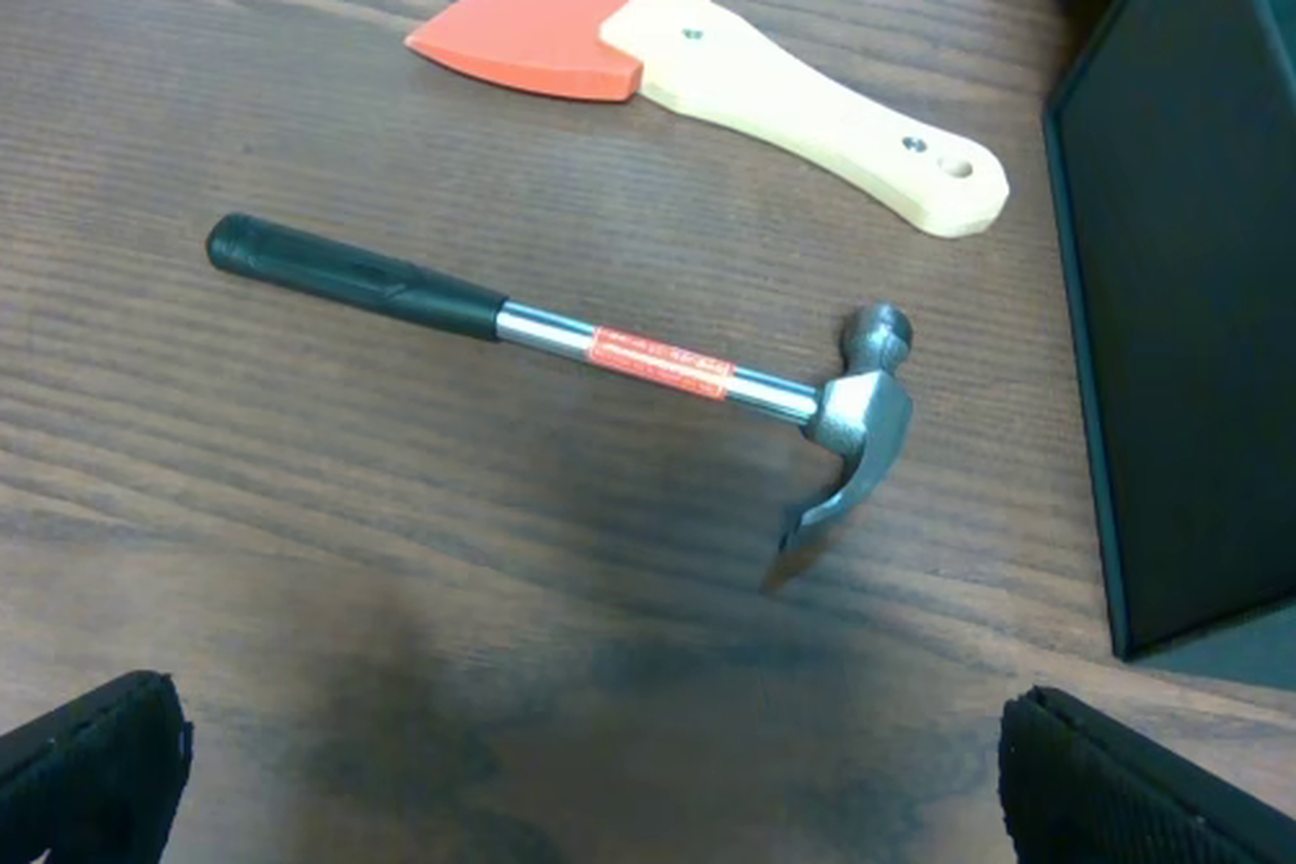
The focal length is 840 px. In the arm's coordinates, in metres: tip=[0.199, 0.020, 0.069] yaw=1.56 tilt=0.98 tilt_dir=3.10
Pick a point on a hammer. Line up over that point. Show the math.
Hammer: pixel (854, 415)
Going straight down, the gripper lands at: (577, 807)
Offset right in the image ≈ 0.062 m
Offset up in the image ≈ 0.083 m
Image right, in the arm's axes = (cos(yaw), sin(yaw)) = (cos(1.56), sin(1.56)) = (0.011, 1.000)
Image up, in the arm's axes = (-sin(yaw), cos(yaw)) = (-1.000, 0.011)
Move = offset right × image right + offset up × image up = 0.062 × (0.011, 1.000) + 0.083 × (-1.000, 0.011) = (-0.082, 0.063) m
New position = tip + move = (0.199, 0.020) + (-0.082, 0.063) = (0.117, 0.083) m
Distance to move = √((-0.082)² + 0.063²) = 0.103 m
Lined up before the move (within 0.02 m)? 0.103 ≥ 0.02, so no
